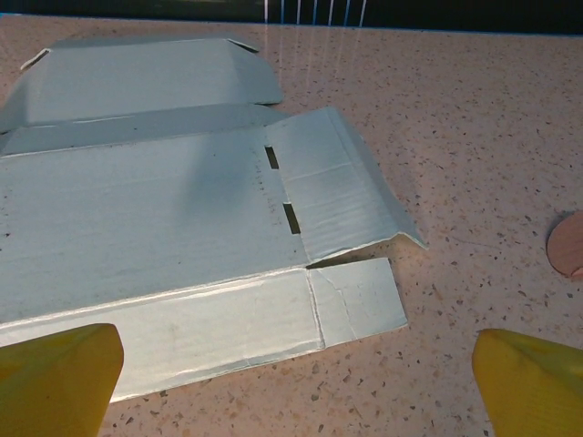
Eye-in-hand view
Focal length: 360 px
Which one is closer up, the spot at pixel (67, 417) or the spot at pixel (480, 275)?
spot at pixel (67, 417)
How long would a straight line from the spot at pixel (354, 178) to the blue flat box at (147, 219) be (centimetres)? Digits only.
10.7
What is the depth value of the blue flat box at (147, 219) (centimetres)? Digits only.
17.2
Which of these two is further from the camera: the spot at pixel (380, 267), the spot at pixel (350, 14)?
spot at pixel (350, 14)
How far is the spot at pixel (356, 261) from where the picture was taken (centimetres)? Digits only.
18.4
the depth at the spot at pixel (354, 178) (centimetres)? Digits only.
18.7
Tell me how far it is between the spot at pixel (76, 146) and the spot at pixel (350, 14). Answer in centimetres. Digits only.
33.7
